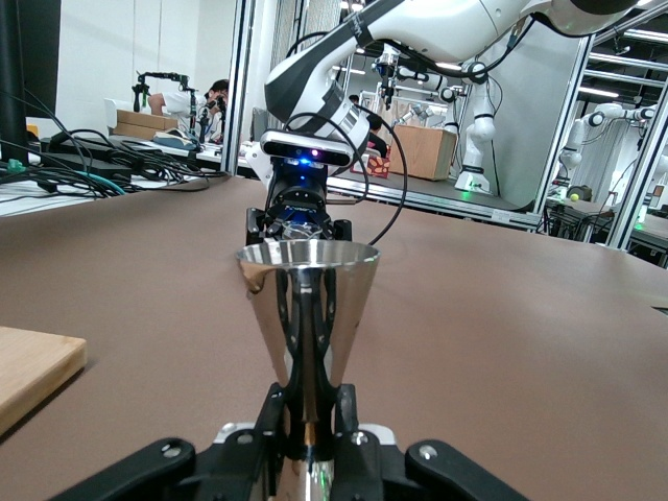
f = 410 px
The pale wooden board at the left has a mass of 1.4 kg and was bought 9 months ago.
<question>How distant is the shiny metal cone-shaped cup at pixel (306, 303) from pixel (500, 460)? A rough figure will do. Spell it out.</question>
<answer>Twenty centimetres.</answer>
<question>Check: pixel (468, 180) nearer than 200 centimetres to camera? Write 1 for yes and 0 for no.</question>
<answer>0</answer>
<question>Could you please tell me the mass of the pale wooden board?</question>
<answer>The pale wooden board has a mass of 1.4 kg.</answer>
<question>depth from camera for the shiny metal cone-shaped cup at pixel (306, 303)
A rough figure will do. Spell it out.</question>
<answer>Eleven centimetres.</answer>
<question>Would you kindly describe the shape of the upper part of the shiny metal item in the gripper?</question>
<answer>It is cone-shaped, with a wide round opening at the top that narrows downwards.</answer>
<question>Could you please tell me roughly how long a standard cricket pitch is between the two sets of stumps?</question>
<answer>A standard cricket pitch is about 20 metres long, or 22 yards, between the stumps.</answer>
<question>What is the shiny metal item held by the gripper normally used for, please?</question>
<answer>It looks like a jigger, which is normally used for measuring drinks when mixing cocktails.</answer>
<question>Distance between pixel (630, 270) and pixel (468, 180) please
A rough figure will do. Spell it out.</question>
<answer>One hundred fifty-six centimetres.</answer>
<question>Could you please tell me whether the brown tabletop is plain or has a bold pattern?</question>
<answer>The brown tabletop looks plain, with no bold pattern.</answer>
